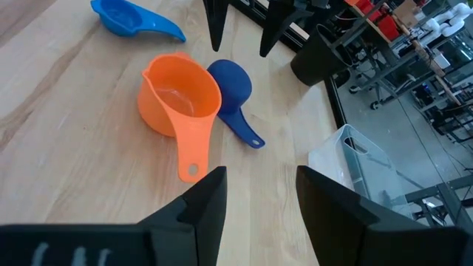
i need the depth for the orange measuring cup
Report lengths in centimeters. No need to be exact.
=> That's 29 cm.
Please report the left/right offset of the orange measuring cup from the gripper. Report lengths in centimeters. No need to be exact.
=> 8 cm left, roughly.
